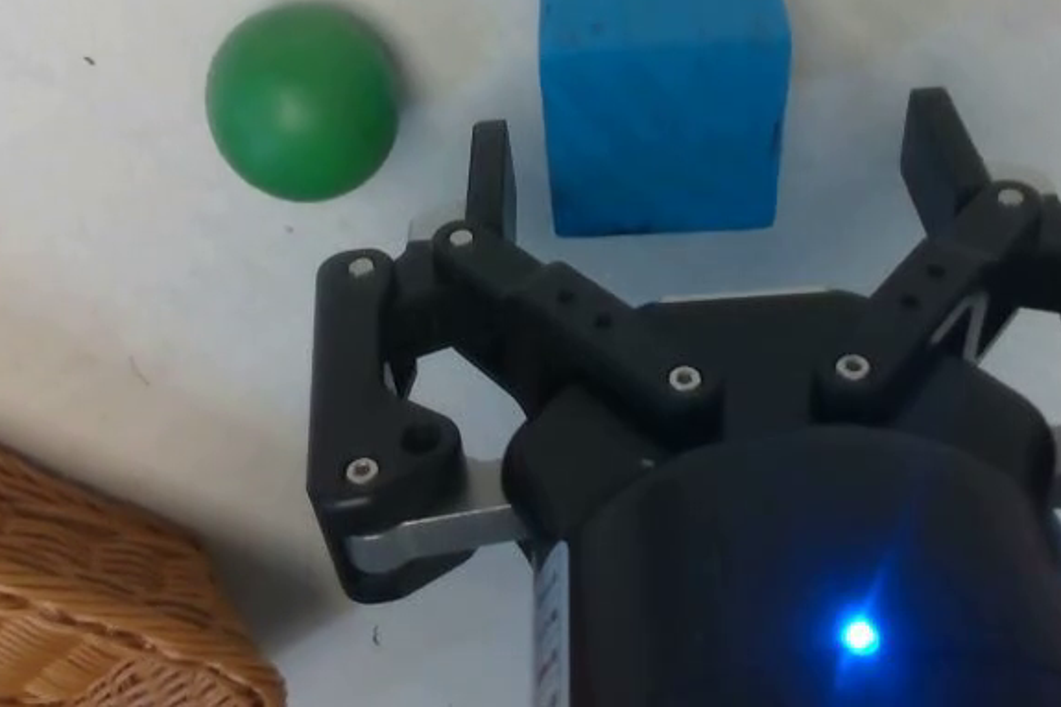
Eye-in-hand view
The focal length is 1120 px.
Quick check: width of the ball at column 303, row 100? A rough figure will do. A gripper closing on the ball at column 303, row 100 needs an opening of about 4 centimeters.
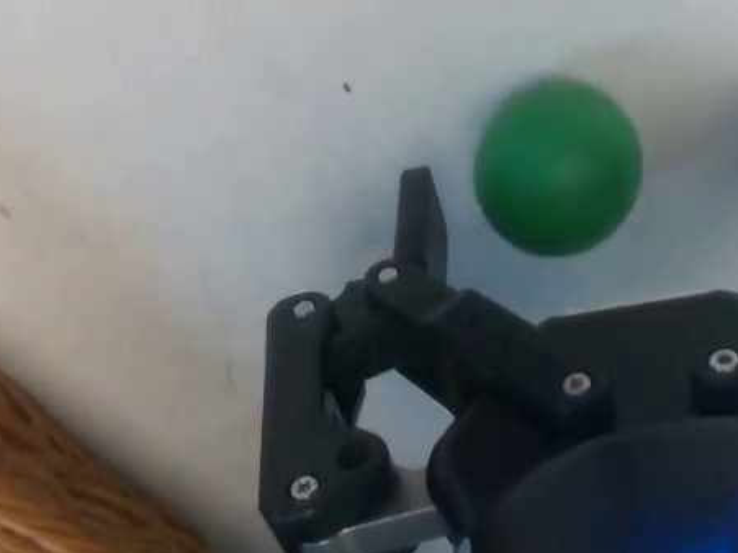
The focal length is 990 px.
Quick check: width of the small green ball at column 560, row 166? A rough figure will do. A gripper closing on the small green ball at column 560, row 166 needs an opening of about 4 centimeters.
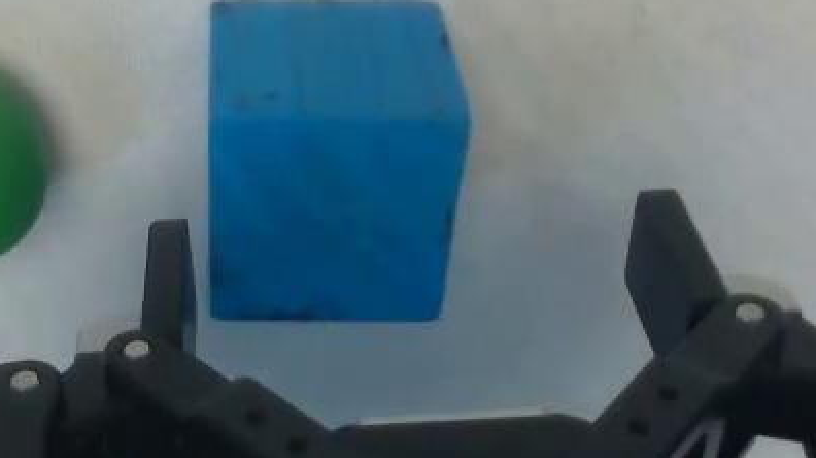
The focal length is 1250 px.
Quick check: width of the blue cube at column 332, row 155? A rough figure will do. A gripper closing on the blue cube at column 332, row 155 needs an opening of about 5 centimeters.
